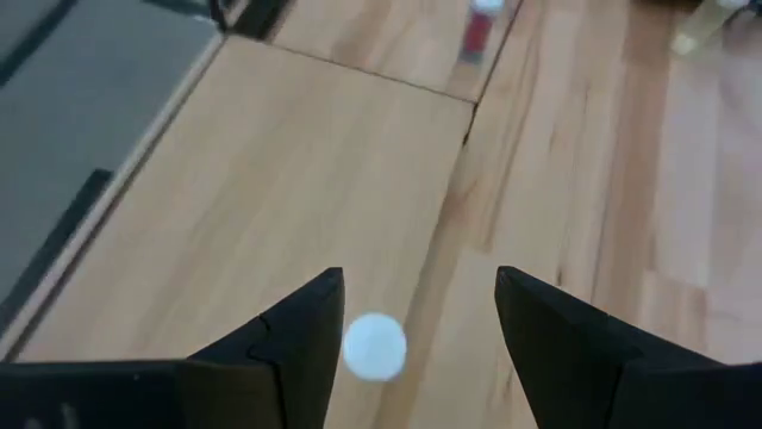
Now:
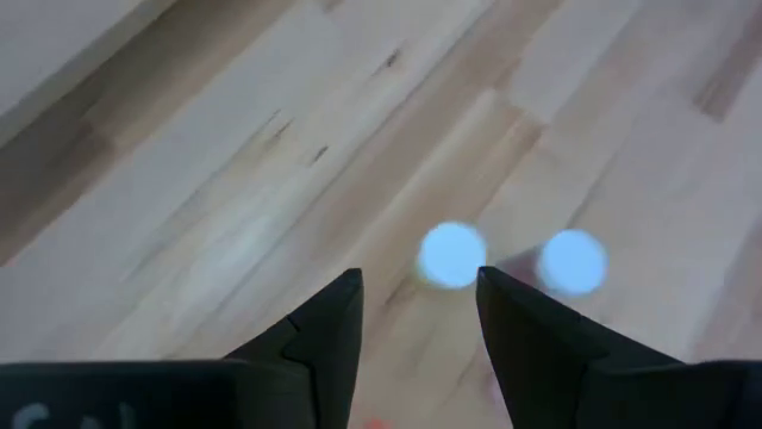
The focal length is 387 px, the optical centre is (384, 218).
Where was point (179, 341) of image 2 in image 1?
out of view
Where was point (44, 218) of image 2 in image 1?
out of view
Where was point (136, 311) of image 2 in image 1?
out of view
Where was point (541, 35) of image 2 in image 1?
[658, 203]
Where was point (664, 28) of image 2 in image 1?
[745, 159]
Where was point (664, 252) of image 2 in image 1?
out of view
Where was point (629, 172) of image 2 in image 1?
out of view
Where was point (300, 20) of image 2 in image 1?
[472, 265]
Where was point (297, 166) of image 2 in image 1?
hidden
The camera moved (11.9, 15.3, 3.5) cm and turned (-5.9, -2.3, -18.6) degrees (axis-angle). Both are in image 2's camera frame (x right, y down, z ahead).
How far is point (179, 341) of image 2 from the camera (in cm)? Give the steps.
Same point in image 1: out of view, so can't triangulate
Depth ≈ 19.4 cm
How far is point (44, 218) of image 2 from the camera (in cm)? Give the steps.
Same point in image 1: out of view, so can't triangulate
Depth ≈ 20.4 cm
